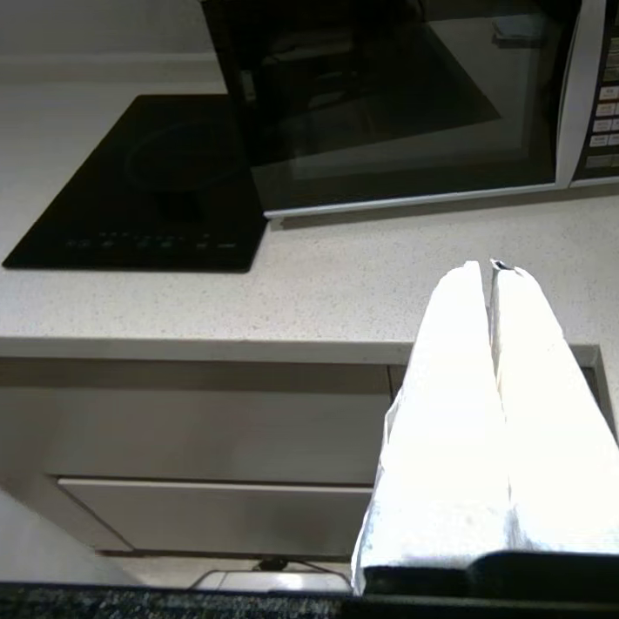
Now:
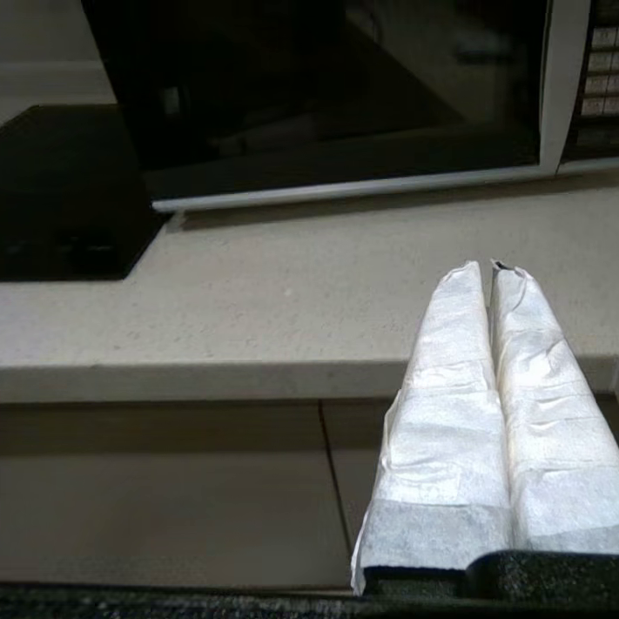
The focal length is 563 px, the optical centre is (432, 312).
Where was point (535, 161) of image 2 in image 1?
[552, 180]
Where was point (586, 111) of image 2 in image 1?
[594, 143]
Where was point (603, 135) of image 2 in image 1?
[607, 160]
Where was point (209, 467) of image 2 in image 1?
[307, 402]
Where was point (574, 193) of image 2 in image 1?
[582, 201]
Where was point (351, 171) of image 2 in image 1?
[410, 188]
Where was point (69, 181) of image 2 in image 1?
[188, 180]
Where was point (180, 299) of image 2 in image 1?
[291, 290]
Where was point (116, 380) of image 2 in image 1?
[256, 349]
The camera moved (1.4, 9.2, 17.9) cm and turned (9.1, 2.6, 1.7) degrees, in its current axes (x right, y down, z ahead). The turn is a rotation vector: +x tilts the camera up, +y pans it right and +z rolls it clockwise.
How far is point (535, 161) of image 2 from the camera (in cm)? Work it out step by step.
Same point in image 1: (552, 180)
Lens distortion: small
With the camera's turn undone = (552, 180) rotated by (-9.1, -2.6, -1.7) degrees = (520, 269)
Shift in y = 269 - 161 = 108 px
Pixels from centre = 269 - 312 = -43 px
Depth = (focal length · move down - pixels from centre · move ahead) / shift = (563 · 9.2 - (-43) · 17.9) / 108 = (5179.6 - (-769.7)) / 108 = 5949.3 / 108 = 55.1 cm
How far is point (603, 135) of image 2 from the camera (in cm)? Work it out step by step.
Same point in image 1: (607, 160)
Lens distortion: small
With the camera's turn undone = (607, 160) rotated by (-9.1, -2.6, -1.7) degrees = (572, 250)
Shift in y = 250 - 135 = 115 px
Pixels from centre = 250 - 312 = -62 px
Depth = (focal length · move down - pixels from centre · move ahead) / shift = (563 · 9.2 - (-62) · 17.9) / 115 = (5179.6 - (-1109.8)) / 115 = 6289.4 / 115 = 54.7 cm
